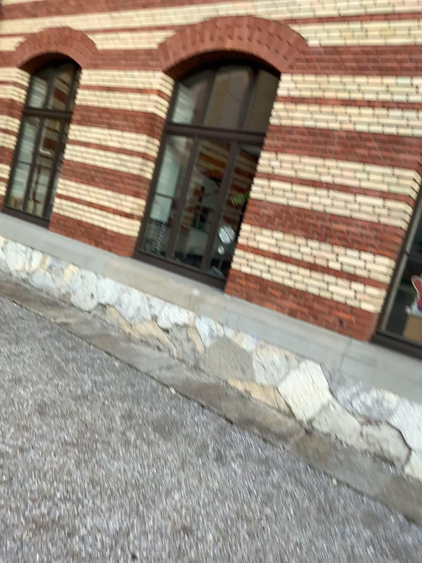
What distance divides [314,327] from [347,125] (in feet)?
6.36

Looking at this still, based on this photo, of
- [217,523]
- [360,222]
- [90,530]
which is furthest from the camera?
[360,222]

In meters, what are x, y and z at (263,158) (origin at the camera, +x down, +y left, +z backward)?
(-1.24, -0.57, -4.97)

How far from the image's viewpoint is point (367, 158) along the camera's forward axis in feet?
14.0

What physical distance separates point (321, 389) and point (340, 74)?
2.98m

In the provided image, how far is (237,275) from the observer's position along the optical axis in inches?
196

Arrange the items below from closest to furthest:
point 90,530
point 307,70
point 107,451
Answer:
point 90,530 < point 107,451 < point 307,70

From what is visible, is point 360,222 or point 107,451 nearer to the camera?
point 107,451

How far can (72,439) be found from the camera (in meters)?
3.20

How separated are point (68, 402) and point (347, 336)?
8.24 ft

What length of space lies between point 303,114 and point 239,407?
2.96m

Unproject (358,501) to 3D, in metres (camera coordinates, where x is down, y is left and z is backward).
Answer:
(1.63, -1.06, -3.36)

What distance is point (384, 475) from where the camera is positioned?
3.79 meters

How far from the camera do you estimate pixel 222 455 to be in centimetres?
356

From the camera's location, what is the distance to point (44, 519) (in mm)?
2383

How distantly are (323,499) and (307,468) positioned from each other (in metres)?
0.42

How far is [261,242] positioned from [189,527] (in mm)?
2934

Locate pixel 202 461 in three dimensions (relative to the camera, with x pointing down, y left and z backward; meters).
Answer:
(1.35, 0.06, -3.38)

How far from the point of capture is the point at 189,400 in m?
4.45

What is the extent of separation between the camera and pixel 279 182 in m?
4.81

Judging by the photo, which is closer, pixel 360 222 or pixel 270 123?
pixel 360 222

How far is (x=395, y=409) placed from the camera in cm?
387

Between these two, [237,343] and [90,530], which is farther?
[237,343]
